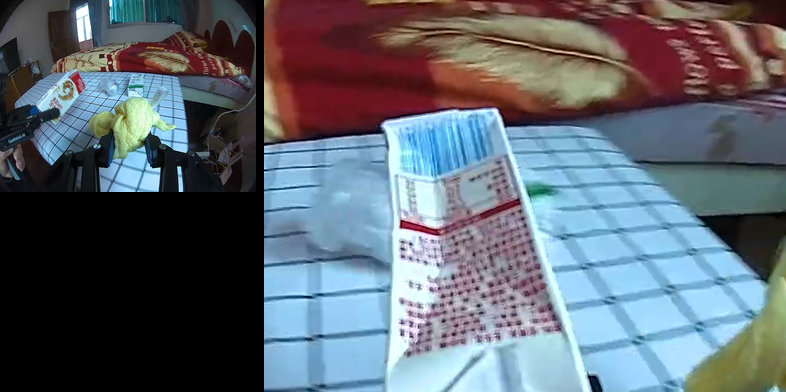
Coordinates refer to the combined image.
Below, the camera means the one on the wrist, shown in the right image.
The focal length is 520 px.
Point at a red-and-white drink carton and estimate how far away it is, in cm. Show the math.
Position in the image: (474, 308)
Opposite edges: (388, 332), (563, 302)
Size in pixels = √((563 − 388)² + (332 − 302)²) = 178 px
Physical size ≈ 3.4 cm
Distance from the camera = focal length × physical size / size in pixels = 520 × 3.4 / 178 = 9.9 cm
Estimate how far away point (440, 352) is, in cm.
9.3
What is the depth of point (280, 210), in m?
0.392
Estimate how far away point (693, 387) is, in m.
0.174
